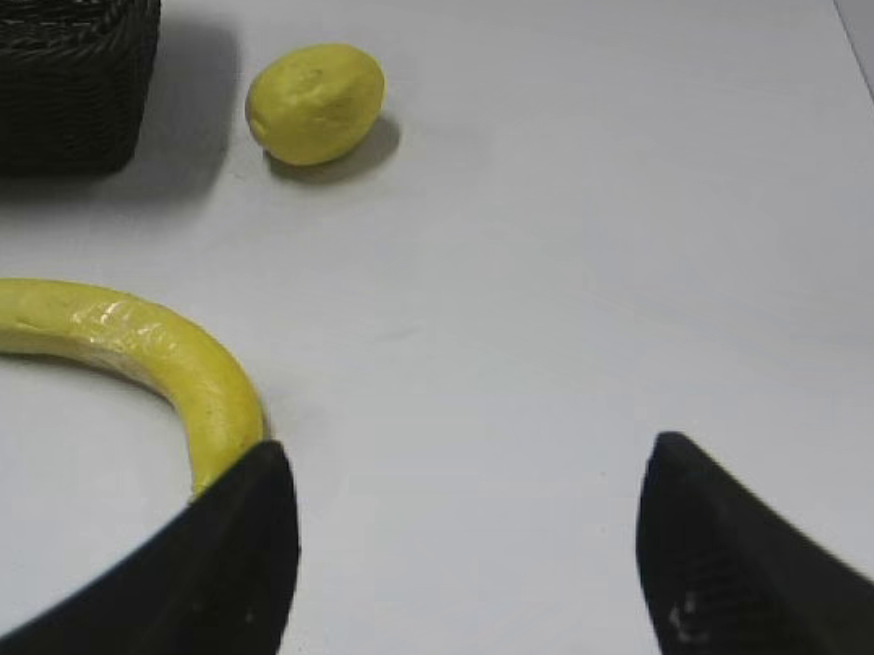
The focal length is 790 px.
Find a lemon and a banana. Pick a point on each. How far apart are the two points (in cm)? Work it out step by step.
Lemon: at (317, 101), depth ≈ 46.9 cm
Banana: at (137, 360), depth ≈ 37.0 cm
Gap in the image plane ≈ 16.2 cm
Depth gap = 46.9 - 37.0 = 9.9 cm
Straight-line distance = sqrt(gap in the image plane^2 + depth gap^2) = sqrt(16.2^2 + 9.9^2) = 19.0 cm
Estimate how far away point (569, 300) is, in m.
0.450
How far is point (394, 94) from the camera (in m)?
0.567
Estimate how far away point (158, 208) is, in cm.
48.5
